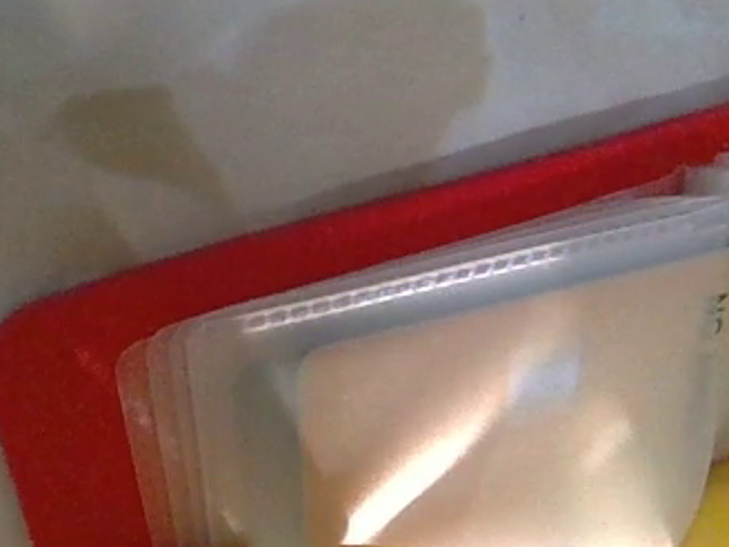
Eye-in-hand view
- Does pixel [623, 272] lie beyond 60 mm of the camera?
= Yes.
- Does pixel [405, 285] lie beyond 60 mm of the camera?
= Yes.
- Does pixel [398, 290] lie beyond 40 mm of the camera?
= Yes.
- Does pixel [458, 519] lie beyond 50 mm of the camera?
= Yes.
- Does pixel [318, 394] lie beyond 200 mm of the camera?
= No.
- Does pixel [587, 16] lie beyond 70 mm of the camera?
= Yes.
